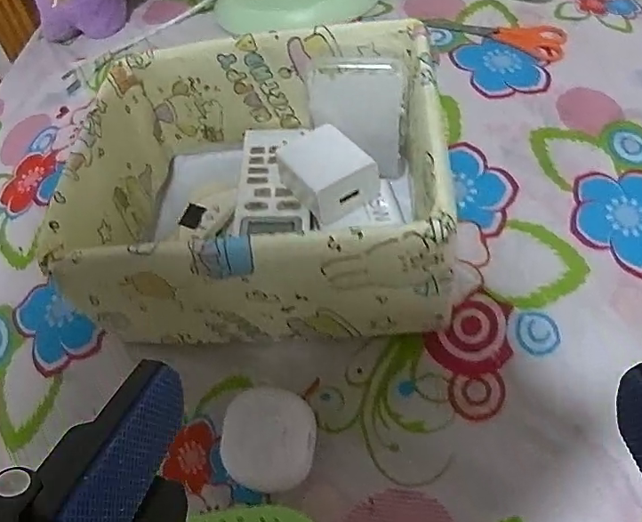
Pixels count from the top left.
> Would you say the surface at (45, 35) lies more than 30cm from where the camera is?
yes
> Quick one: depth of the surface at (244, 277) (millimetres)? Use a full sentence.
The distance from the camera to the surface at (244, 277) is 237mm.
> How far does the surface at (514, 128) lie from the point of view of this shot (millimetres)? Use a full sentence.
From the lens, the surface at (514, 128) is about 364mm away.
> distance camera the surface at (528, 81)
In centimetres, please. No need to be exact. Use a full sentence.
From where the picture was taken, the surface at (528, 81) is about 39cm away.
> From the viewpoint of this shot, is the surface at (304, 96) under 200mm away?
no
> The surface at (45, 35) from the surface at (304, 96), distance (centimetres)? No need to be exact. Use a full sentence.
The segment joining the surface at (45, 35) and the surface at (304, 96) has a length of 41cm.
